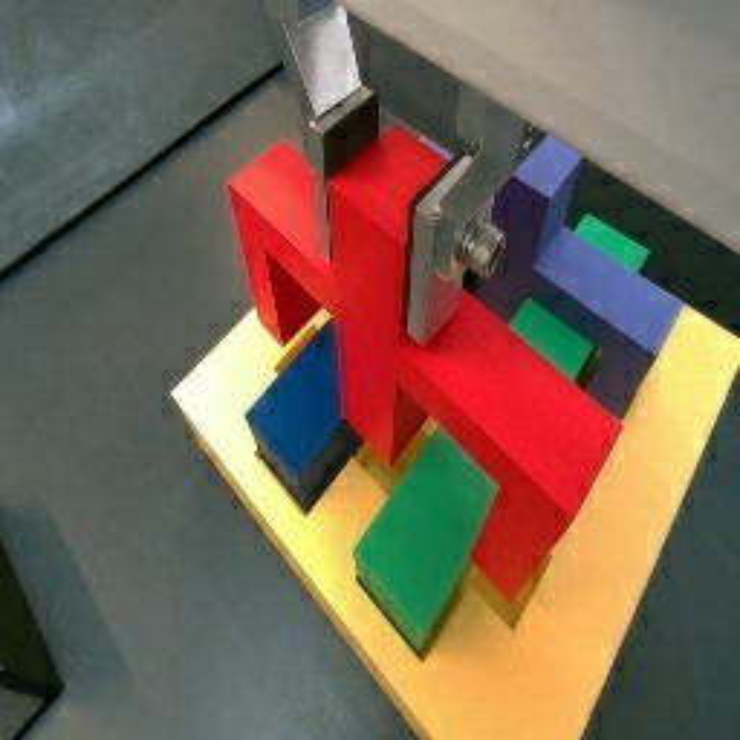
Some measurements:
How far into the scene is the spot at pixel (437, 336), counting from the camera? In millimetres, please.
Roughly 148 millimetres.
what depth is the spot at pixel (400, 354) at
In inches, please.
5.8 inches, roughly.
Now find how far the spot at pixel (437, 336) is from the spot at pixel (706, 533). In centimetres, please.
About 22.1 centimetres.
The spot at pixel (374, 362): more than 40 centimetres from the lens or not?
nope
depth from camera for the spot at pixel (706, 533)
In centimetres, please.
Approximately 25.8 centimetres.
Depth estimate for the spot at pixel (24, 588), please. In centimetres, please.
The depth is 26.7 centimetres.
